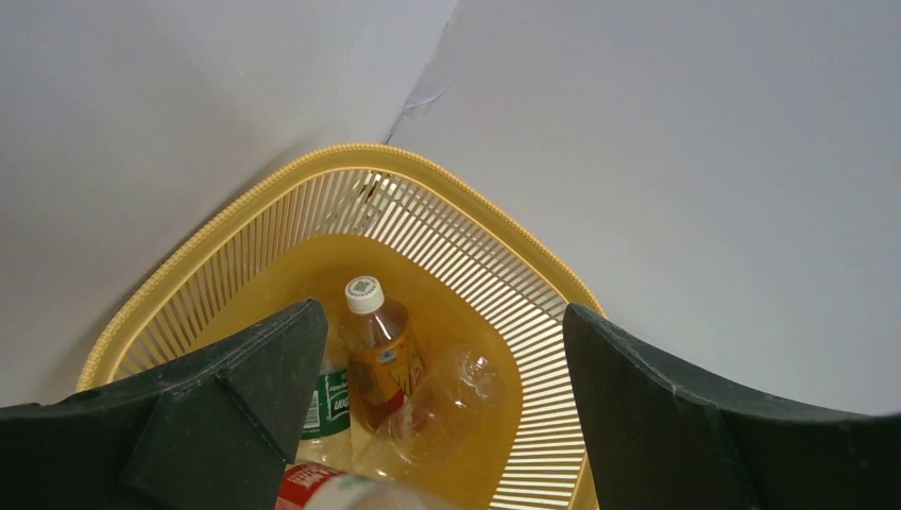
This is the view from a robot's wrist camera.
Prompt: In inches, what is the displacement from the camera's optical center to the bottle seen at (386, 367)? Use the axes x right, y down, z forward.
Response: (-2.4, 3.7, 15.9)

